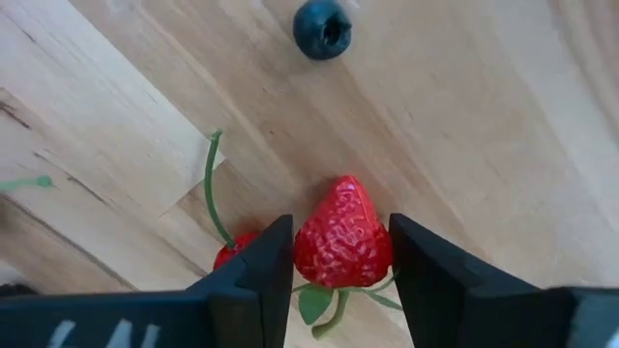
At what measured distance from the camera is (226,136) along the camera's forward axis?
107 millimetres

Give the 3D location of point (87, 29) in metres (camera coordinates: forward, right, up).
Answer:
(0.095, -0.070, 0.045)

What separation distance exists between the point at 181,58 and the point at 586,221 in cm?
14.5

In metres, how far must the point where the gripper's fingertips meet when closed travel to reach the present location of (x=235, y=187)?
0.043

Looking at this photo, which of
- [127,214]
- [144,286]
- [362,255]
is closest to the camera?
[362,255]

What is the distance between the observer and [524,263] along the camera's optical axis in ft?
0.387

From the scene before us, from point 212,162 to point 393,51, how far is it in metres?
0.071

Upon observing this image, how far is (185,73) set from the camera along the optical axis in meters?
0.098

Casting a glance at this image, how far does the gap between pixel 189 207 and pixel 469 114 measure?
0.105m

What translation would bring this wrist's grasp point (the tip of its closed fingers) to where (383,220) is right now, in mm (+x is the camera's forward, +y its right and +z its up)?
(7, 15, 1)

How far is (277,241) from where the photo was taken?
0.274 ft

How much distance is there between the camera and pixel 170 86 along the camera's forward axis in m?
0.101

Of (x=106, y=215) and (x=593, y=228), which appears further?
(x=106, y=215)

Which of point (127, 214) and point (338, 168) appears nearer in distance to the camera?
point (338, 168)

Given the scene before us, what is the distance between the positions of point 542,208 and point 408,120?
0.187 feet

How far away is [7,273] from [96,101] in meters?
0.118

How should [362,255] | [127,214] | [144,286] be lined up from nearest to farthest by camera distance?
[362,255] < [127,214] < [144,286]

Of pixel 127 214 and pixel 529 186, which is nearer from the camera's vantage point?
pixel 529 186

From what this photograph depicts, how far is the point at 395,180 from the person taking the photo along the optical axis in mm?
108

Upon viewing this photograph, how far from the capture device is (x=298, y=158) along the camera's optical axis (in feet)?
0.354

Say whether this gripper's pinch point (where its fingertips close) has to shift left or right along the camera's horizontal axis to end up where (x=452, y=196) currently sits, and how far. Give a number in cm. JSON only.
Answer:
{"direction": "right", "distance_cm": 3.7}

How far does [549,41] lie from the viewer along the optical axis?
83 mm

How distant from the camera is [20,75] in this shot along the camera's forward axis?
0.345ft

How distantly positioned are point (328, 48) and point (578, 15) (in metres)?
0.065

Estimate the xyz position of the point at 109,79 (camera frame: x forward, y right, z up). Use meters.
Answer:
(0.102, -0.068, 0.031)

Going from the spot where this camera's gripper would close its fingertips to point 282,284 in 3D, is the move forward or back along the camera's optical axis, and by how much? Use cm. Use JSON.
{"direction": "back", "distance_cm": 2.8}

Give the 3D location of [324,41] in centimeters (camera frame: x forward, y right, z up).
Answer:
(8.1, 0.2, 3.5)
